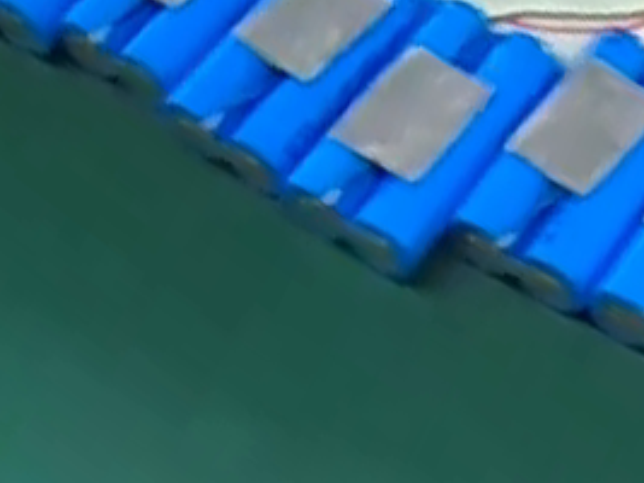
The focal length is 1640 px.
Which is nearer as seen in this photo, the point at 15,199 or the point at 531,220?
the point at 531,220

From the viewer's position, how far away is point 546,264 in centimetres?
34.8

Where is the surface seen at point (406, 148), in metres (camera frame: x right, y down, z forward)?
(0.019, -0.020, 0.362)

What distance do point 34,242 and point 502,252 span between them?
9.55 inches

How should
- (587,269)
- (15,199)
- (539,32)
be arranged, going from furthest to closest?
(15,199) > (539,32) > (587,269)

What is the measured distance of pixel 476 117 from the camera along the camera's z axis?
0.364 m

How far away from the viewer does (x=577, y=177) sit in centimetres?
35.7

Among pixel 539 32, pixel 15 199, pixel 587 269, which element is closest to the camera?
pixel 587 269

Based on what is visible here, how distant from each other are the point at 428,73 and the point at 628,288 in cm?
7.0

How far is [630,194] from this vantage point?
354 mm

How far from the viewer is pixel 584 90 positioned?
1.202 ft

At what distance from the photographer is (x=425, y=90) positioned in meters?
0.370

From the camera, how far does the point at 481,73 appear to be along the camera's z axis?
0.374 meters

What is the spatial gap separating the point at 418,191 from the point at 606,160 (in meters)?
0.042

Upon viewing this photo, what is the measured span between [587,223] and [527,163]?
20 mm

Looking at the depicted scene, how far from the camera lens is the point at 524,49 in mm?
381

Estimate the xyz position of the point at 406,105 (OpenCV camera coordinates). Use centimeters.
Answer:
(1.9, -3.0, 36.8)

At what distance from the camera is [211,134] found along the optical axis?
37.2 cm

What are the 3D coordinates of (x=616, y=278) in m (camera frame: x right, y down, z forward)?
(0.062, 0.008, 0.342)

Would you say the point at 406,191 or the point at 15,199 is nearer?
the point at 406,191

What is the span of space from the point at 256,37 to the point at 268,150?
0.030 meters

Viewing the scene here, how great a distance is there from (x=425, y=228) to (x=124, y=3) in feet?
0.314
